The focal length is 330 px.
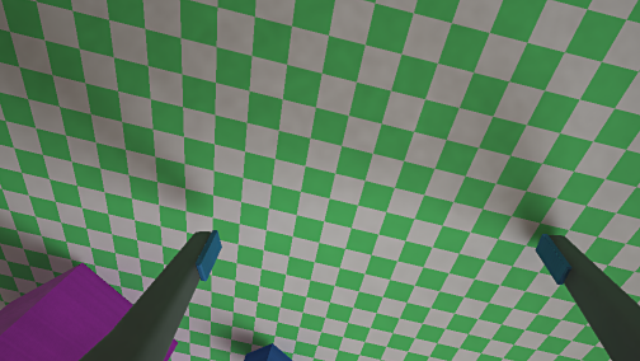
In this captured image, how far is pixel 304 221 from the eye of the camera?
0.115 m

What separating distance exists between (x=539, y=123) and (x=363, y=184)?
52 millimetres

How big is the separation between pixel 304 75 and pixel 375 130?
0.025m

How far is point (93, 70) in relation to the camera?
0.101 meters

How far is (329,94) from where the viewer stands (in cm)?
9.2

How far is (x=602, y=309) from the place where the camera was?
7.6 cm

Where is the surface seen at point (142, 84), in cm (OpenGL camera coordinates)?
(-5.0, 2.7, -10.0)

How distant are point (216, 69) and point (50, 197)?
84mm

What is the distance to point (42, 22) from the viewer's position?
0.316ft

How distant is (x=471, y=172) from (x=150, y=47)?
0.097 metres

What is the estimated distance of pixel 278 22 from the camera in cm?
8.5

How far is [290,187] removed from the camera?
0.357ft

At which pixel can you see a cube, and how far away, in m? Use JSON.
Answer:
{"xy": [32, 343], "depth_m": 0.119}

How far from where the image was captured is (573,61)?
77 millimetres

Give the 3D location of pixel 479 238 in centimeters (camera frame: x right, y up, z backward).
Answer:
(5.3, -1.9, -10.6)
